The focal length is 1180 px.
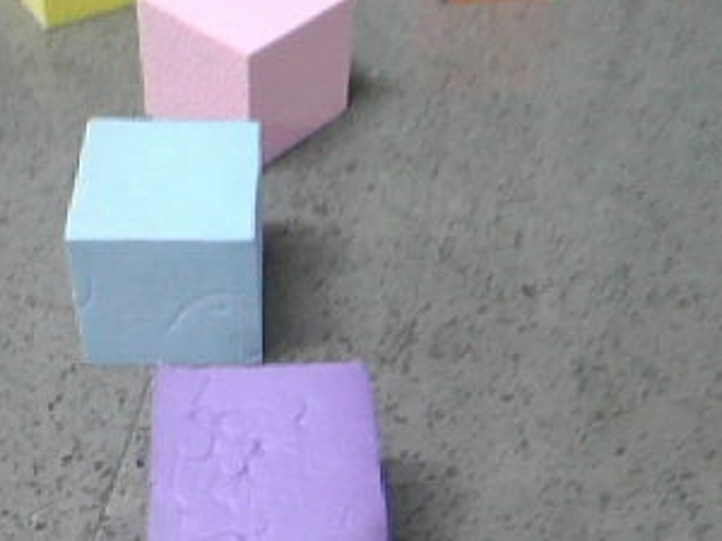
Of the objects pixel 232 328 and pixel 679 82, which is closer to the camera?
pixel 232 328

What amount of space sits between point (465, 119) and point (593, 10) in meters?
0.112

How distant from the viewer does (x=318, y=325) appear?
0.415 meters

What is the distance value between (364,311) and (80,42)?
8.16 inches

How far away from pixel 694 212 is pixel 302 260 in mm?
156

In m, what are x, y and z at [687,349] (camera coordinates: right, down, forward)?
(0.113, 0.027, 0.415)

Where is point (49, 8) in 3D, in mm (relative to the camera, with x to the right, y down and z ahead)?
(-141, -119, 533)

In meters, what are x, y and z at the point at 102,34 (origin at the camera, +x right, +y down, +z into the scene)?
(-0.118, -0.108, 0.537)

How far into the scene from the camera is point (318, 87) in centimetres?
47.9

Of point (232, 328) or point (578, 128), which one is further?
point (578, 128)

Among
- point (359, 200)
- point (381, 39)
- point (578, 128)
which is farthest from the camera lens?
point (381, 39)

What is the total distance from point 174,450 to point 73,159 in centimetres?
20.7

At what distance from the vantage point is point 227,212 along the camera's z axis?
1.207ft

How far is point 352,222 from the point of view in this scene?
455 mm

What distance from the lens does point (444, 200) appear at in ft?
1.529

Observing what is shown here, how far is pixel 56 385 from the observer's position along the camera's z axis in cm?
39.1

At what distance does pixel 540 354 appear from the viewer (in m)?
0.410

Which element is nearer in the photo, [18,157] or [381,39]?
[18,157]

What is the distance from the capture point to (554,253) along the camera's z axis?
447mm

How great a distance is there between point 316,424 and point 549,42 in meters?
0.298

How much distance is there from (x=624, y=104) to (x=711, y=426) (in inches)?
6.93

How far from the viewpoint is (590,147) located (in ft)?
1.619

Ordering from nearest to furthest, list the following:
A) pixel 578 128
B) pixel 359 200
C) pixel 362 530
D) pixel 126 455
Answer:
pixel 362 530, pixel 126 455, pixel 359 200, pixel 578 128
